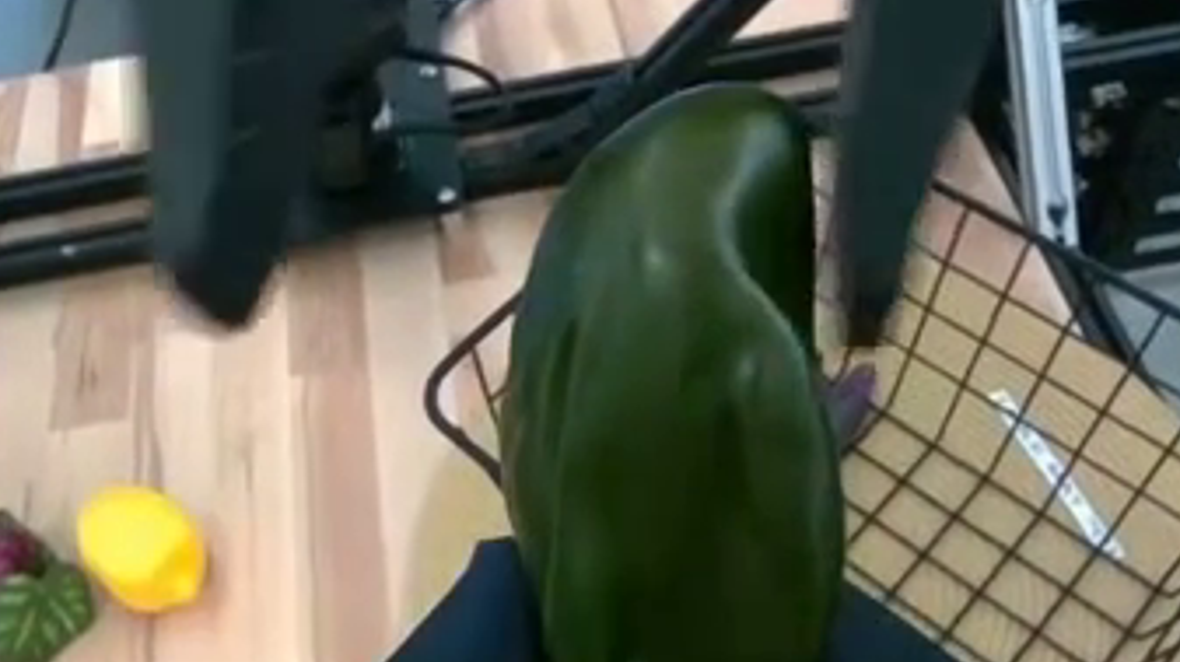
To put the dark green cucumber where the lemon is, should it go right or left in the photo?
left
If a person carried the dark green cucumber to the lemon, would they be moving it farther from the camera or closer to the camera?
farther
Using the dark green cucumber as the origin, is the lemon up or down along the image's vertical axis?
down
